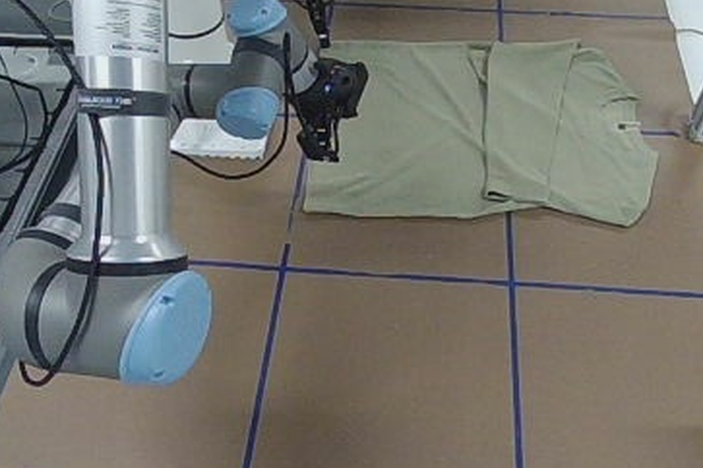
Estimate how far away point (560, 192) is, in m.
1.33
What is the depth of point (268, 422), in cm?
108.6
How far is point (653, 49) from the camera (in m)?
1.62
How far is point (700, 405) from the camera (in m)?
1.10
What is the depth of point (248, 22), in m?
0.94
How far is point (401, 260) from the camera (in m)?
1.26
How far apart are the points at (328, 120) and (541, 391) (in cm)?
54.5
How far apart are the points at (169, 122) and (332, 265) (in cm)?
59.3
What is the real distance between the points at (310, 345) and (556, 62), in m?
0.88
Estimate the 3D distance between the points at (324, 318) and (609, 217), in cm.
55.5
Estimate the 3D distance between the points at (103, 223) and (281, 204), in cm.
68.2
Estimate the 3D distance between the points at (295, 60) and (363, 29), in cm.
70.1
